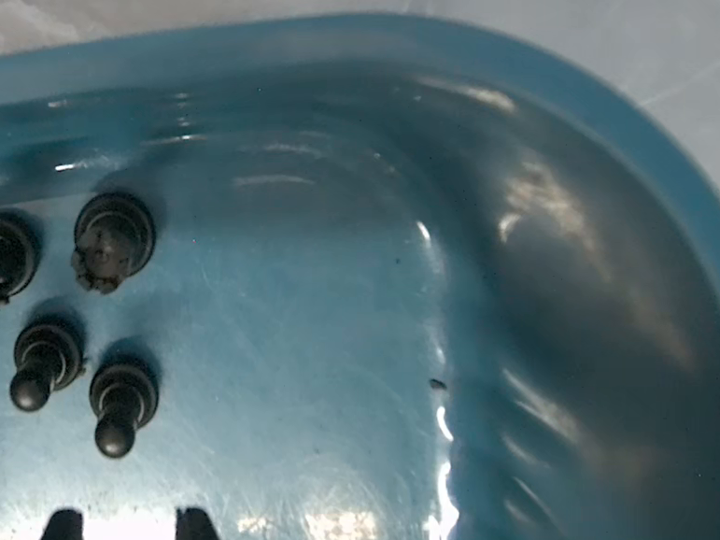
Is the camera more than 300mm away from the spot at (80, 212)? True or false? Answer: false
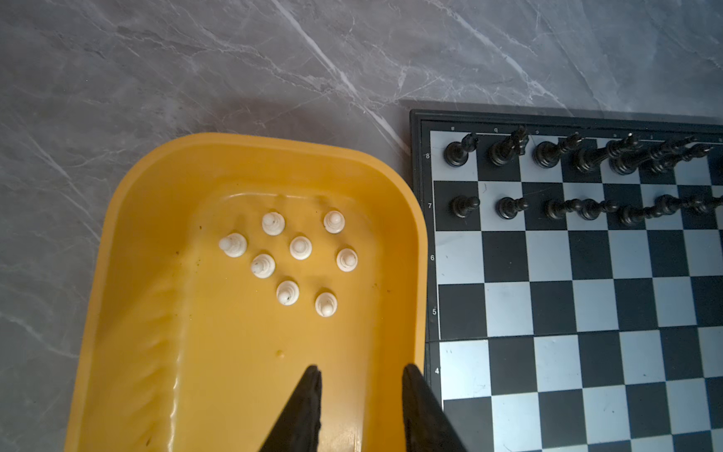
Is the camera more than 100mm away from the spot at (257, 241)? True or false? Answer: true
